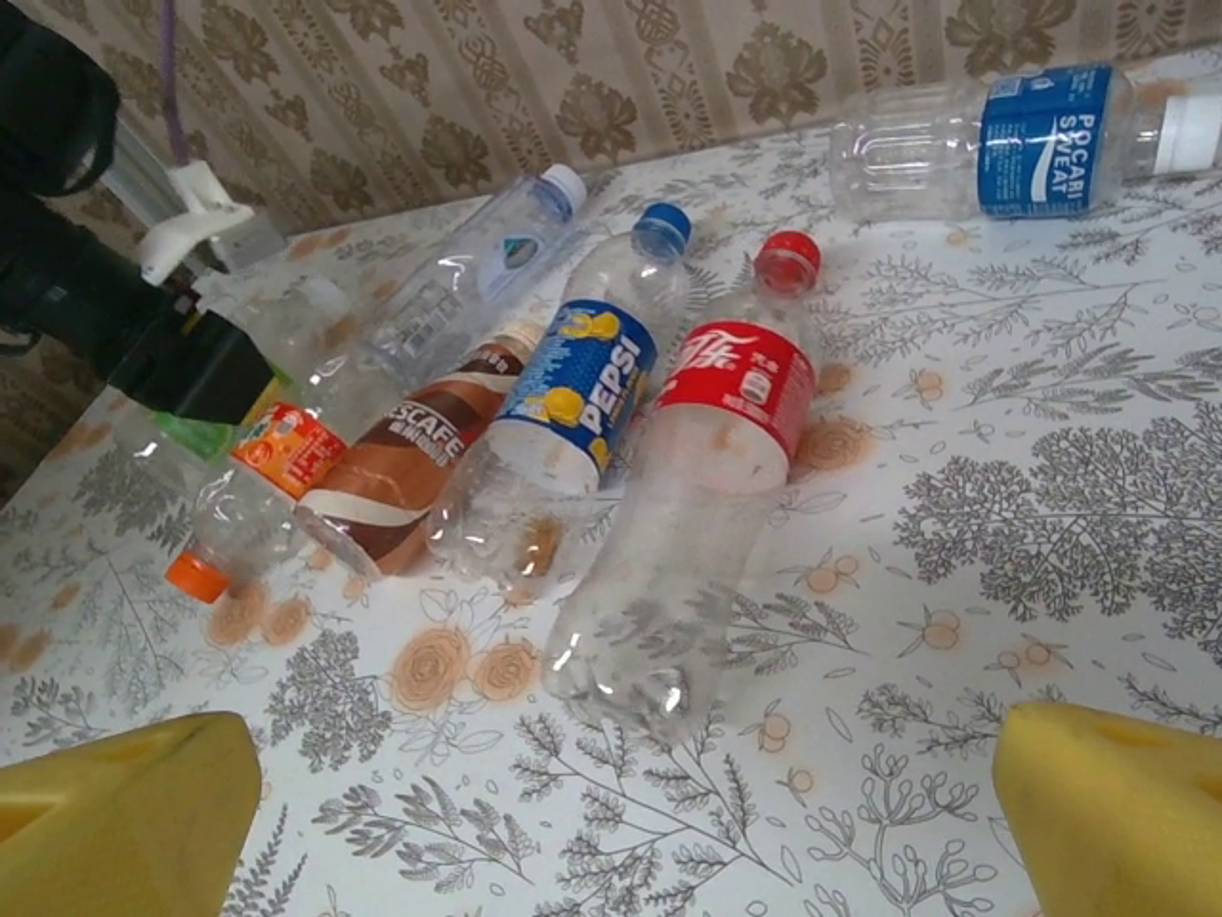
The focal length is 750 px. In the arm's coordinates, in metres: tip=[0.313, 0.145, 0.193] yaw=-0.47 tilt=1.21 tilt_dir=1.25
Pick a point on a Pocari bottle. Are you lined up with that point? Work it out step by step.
Pocari bottle: at (1033, 144)
Spot straight below the gripper: below the image
Gap right in the image ≈ 0.151 m
Gap up in the image ≈ 0.281 m
Image right, in the arm's axes = (cos(yaw), sin(yaw)) = (cos(-0.47), sin(-0.47)) = (0.892, -0.453)
Image up, in the arm's axes = (-sin(yaw), cos(yaw)) = (0.453, 0.892)
Move = gap right × image right + gap up × image up = 0.151 × (0.892, -0.453) + 0.281 × (0.453, 0.892) = (0.262, 0.182) m
Target = tip + move = (0.313, 0.145) + (0.262, 0.182) = (0.575, 0.327) m
Distance to move = √(0.262² + 0.182²) = 0.319 m
Lined up (within 0.02 m)? 0.319 ≥ 0.02, so no
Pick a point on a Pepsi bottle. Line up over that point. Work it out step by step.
Pepsi bottle: at (583, 383)
Spot straight below the gripper: below the image
Gap right in the image ≈ -0.062 m
Gap up in the image ≈ 0.214 m
Image right, in the arm's axes = (cos(yaw), sin(yaw)) = (cos(-0.47), sin(-0.47)) = (0.892, -0.453)
Image up, in the arm's axes = (-sin(yaw), cos(yaw)) = (0.453, 0.892)
Move = gap right × image right + gap up × image up = -0.062 × (0.892, -0.453) + 0.214 × (0.453, 0.892) = (0.042, 0.219) m
Target = tip + move = (0.313, 0.145) + (0.042, 0.219) = (0.355, 0.364) m
Distance to move = √(0.042² + 0.219²) = 0.223 m
Lined up before the move (within 0.02 m)? 0.223 ≥ 0.02, so no
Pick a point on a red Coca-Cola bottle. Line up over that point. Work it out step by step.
Red Coca-Cola bottle: at (736, 404)
Spot straight below the gripper: below the image
Gap right in the image ≈ 0.004 m
Gap up in the image ≈ 0.169 m
Image right, in the arm's axes = (cos(yaw), sin(yaw)) = (cos(-0.47), sin(-0.47)) = (0.892, -0.453)
Image up, in the arm's axes = (-sin(yaw), cos(yaw)) = (0.453, 0.892)
Move = gap right × image right + gap up × image up = 0.004 × (0.892, -0.453) + 0.169 × (0.453, 0.892) = (0.080, 0.149) m
Target = tip + move = (0.313, 0.145) + (0.080, 0.149) = (0.393, 0.294) m
Distance to move = √(0.080² + 0.149²) = 0.169 m
Lined up before the move (within 0.02 m)? 0.169 ≥ 0.02, so no
